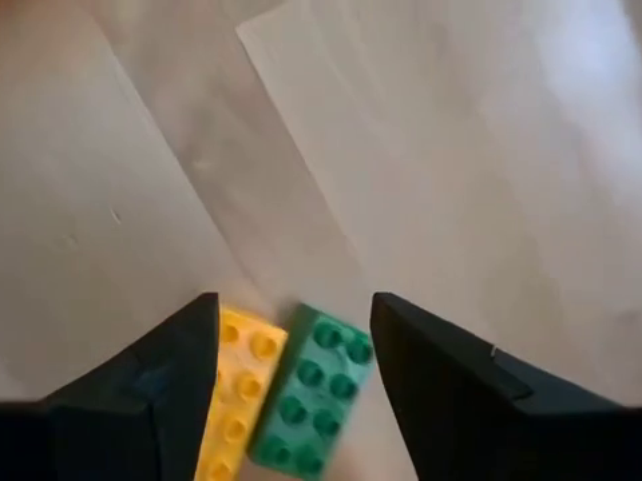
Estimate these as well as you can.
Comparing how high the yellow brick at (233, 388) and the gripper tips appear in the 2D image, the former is lower.
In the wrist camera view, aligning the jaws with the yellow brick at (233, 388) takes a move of 2.0 cm to the left and 5.1 cm down.
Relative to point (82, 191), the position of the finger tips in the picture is lower.
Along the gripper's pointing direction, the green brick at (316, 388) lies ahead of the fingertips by 4.3 cm.
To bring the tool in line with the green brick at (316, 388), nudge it right.
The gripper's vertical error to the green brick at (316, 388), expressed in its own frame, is 5.8 cm down.
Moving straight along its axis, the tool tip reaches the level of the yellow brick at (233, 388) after 3.5 cm.
